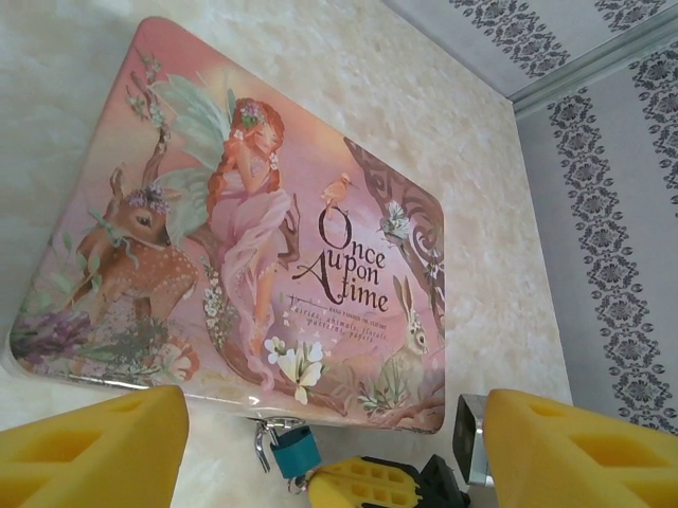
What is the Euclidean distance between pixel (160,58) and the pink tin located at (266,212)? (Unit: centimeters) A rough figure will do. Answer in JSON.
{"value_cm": 9}
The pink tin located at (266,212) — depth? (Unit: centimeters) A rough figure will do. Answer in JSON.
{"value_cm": 22}
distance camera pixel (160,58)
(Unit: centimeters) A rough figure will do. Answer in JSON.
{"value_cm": 20}
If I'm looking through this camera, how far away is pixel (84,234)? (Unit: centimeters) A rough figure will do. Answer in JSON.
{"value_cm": 16}
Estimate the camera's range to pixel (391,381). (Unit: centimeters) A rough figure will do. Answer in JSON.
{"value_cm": 25}
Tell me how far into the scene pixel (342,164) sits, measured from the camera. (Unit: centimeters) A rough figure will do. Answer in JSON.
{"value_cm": 27}
